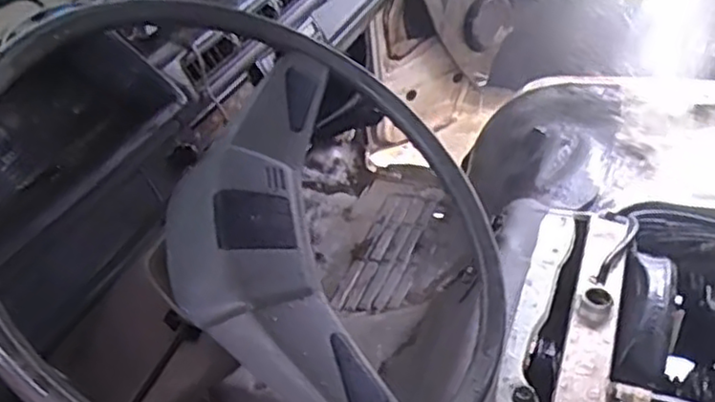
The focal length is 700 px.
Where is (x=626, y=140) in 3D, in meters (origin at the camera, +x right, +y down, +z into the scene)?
(0.521, -0.116, 1.351)

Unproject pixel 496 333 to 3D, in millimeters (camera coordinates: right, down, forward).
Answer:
(101, 96, 503)

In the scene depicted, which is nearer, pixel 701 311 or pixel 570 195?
pixel 701 311

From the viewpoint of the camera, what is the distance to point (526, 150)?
146.4cm

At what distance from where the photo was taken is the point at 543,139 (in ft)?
4.712

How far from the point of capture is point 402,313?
4.277ft

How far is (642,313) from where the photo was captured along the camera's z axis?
2.933 feet

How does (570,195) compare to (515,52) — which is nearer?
(570,195)

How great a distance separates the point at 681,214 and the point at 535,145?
1.120 feet

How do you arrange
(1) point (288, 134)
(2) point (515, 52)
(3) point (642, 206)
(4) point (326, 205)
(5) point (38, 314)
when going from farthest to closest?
(2) point (515, 52), (4) point (326, 205), (3) point (642, 206), (5) point (38, 314), (1) point (288, 134)

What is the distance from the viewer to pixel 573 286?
38.47 inches

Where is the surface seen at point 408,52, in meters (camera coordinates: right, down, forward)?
(0.131, -0.377, 1.791)

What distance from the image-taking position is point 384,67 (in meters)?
1.778

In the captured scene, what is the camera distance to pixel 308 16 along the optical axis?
3.313 ft

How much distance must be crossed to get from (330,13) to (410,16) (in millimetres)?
698

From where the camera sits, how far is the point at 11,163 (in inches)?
25.63

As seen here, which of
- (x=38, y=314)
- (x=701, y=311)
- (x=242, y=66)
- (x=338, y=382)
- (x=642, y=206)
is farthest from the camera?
(x=642, y=206)

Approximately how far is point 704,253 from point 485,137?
581mm

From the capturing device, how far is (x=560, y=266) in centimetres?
101.2

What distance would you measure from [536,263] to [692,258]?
30.3 centimetres

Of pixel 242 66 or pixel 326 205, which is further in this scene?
pixel 326 205

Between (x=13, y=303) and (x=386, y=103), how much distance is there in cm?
36.4

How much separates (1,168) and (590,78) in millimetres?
1230
